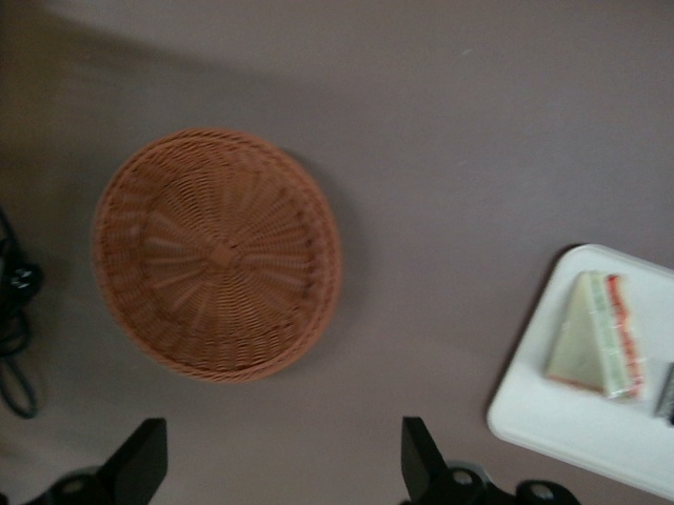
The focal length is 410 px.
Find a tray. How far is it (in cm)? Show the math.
Location: (569, 421)
Opposite edges: (576, 465), (650, 263)
Size in pixels = √((650 - 576)² + (465 - 263)²) = 215 px
Actual size ≈ 26.8 cm
Distance = focal length · actual size / size in pixels = 410 · 26.8 / 215 = 51.1 cm
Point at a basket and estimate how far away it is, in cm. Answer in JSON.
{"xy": [215, 254], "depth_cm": 50.0}
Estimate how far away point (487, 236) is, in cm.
48.4
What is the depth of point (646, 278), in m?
0.476
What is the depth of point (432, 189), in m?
0.482
